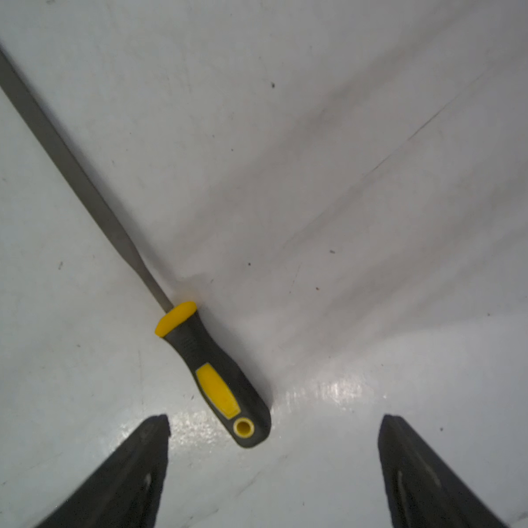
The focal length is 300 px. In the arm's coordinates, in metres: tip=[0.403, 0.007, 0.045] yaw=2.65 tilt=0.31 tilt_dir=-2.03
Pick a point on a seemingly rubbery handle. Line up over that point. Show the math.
Seemingly rubbery handle: at (234, 400)
Spot straight below the gripper: (278, 380)
Gap right in the image: about -0.017 m
Gap up in the image: about 0.000 m
Image right, in the arm's axes = (cos(yaw), sin(yaw)) = (cos(2.65), sin(2.65)) = (-0.882, 0.472)
Image up, in the arm's axes = (-sin(yaw), cos(yaw)) = (-0.472, -0.882)
Move = gap right * image right + gap up * image up = -0.017 * (-0.882, 0.472) + 0.000 * (-0.472, -0.882) = (0.015, -0.008) m
New position = tip + move = (0.403, 0.007) + (0.015, -0.008) = (0.418, -0.001) m
Distance to move = sqrt(0.015^2 + (-0.008)^2) = 0.017 m
Lined up already (within 0.02 m)? 0.017 < 0.02, so yes
